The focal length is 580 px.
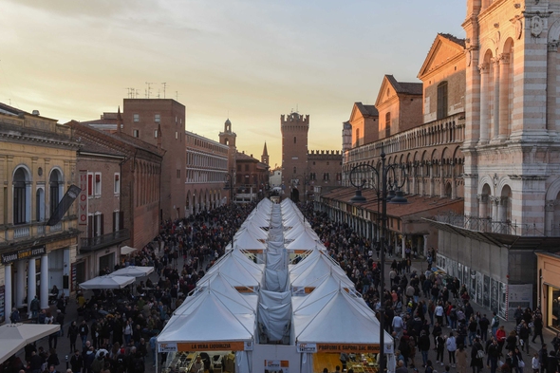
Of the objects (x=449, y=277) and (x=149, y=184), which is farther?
(x=149, y=184)

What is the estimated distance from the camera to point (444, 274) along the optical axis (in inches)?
1129

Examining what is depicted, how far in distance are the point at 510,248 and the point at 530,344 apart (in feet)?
13.9

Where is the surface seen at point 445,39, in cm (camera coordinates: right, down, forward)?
(1309, -1163, 4603)

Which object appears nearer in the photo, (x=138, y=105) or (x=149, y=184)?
(x=149, y=184)

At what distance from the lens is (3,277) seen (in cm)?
2181

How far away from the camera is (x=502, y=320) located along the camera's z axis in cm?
2272

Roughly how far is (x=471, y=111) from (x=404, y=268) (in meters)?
9.28

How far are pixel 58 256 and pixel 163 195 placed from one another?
36317 mm

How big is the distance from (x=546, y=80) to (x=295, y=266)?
12.3 metres

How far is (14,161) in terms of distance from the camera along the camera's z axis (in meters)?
22.6

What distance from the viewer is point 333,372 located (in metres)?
14.2

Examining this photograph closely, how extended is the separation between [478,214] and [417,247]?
34.1 ft

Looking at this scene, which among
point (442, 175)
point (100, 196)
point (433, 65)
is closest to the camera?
point (100, 196)

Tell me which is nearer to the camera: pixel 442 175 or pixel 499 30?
pixel 499 30

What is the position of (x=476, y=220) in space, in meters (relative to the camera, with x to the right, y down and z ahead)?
(9.08, 1.57, 26.94)

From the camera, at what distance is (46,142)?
81.3ft

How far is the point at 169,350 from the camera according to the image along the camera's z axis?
1416 cm

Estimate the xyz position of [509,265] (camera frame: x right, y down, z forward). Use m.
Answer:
(8.87, 3.05, 22.64)

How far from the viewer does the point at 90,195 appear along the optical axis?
3135 centimetres

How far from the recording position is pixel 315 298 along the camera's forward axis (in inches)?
687

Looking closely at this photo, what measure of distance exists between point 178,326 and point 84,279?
57.0ft

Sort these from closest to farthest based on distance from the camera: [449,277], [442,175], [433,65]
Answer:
1. [449,277]
2. [442,175]
3. [433,65]
